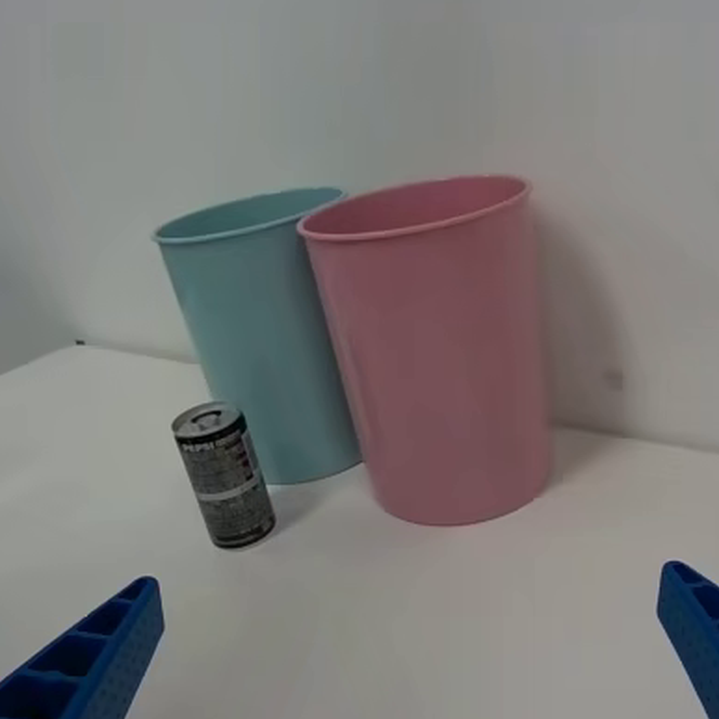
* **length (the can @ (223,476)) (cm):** 11.1
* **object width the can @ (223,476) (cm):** 5.0
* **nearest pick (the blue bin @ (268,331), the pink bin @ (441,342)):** pink bin
